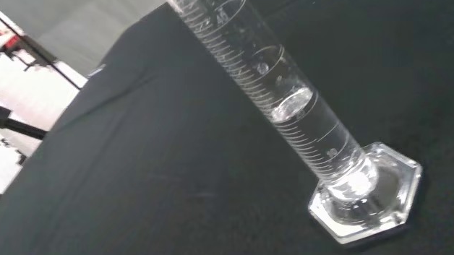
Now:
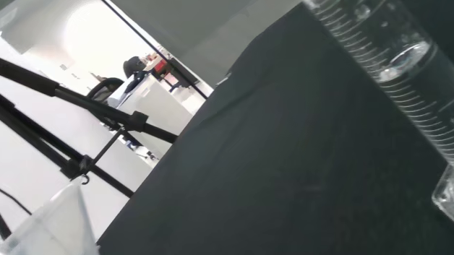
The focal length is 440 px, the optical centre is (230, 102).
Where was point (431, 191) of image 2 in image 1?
[307, 201]
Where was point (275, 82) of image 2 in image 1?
[156, 81]
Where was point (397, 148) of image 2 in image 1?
[276, 159]
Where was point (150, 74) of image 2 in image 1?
[2, 54]
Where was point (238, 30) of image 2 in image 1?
[106, 11]
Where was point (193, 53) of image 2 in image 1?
[54, 33]
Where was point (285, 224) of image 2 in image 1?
[178, 231]
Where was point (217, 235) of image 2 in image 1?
[107, 244]
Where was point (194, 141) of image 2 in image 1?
[69, 140]
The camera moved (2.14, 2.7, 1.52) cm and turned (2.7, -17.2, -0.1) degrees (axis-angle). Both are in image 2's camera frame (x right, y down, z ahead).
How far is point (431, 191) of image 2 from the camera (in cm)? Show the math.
Match in image 1: (307, 201)
Lens distortion: small
Without the rotation = (307, 201) rotated by (-2.7, 17.2, 0.1) degrees = (457, 235)
Shift in y = 235 − 191 = 44 px
Pixels from centre = 235 − 102 = 133 px
Depth = (focal length × move down − pixels from centre × move ahead) / shift = (440 × 2.7 − 133 × 1.52) / 44 = (1188 − 202.16) / 44 = 985.84 / 44 = 22.4 cm
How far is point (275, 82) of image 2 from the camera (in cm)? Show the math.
Match in image 1: (156, 81)
Lens distortion: small
Without the rotation = (156, 81) rotated by (-2.7, 17.2, 0.1) degrees = (289, 102)
Shift in y = 102 − 82 = 20 px
Pixels from centre = 102 − 102 = 0 px
Depth = (focal length × move down − pixels from centre × move ahead) / shift = (440 × 2.7 − 0 × 1.52) / 20 = (1188 − 0) / 20 = 1188 / 20 = 59.4 cm
